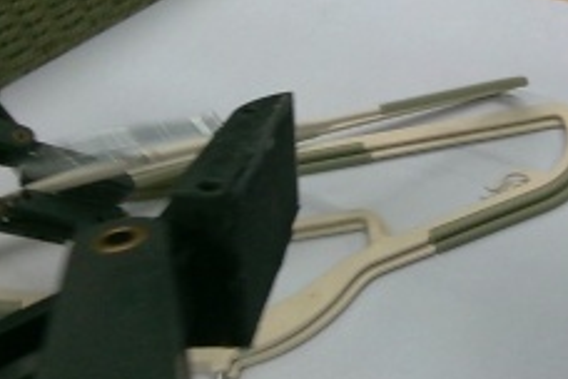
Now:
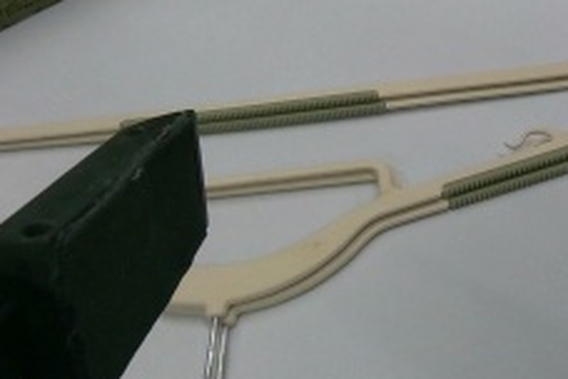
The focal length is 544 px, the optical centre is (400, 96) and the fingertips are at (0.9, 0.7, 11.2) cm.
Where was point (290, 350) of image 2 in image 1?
out of view
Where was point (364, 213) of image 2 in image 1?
[357, 261]
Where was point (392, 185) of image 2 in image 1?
[381, 233]
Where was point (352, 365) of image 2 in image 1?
out of view
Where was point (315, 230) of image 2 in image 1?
[310, 281]
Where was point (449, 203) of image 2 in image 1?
[436, 247]
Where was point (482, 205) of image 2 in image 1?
[466, 247]
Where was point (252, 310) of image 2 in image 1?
[254, 363]
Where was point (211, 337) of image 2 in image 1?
out of view
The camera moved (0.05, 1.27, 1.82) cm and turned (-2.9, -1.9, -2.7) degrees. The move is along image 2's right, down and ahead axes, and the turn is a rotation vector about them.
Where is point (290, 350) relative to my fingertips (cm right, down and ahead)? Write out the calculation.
In image 1: out of view, so can't triangulate
Depth ~ 21.1 cm
Right of the camera = (x - centre x) * depth / focal length = (290 - 400) * 21.1 / 544 = -4.3 cm
Down from the camera = (y - centre y) * depth / focal length = (350 - 96) * 21.1 / 544 = 9.9 cm
From the fingertips = (right, down, depth) - fingertips = (-4.3, 9.9, 21.1) - (0.9, 0.7, 11.2) = (-5.2, 9.2, 9.9) cm
Is that point where the fingertips would close? no
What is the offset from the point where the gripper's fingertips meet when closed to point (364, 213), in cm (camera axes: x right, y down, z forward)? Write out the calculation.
In image 1: (357, 261)
Lens distortion: small, but the parallax is too slight for a reliable depth
Depth ~ 25.3 cm
Right of the camera = (x - centre x) * depth / focal length = (364 - 400) * 25.3 / 544 = -1.7 cm
Down from the camera = (y - centre y) * depth / focal length = (213 - 96) * 25.3 / 544 = 5.4 cm
From the fingertips = (right, down, depth) - fingertips = (-1.7, 5.4, 25.3) - (0.9, 0.7, 11.2) = (-2.6, 4.7, 14.1) cm
Is that point where the fingertips would close? no
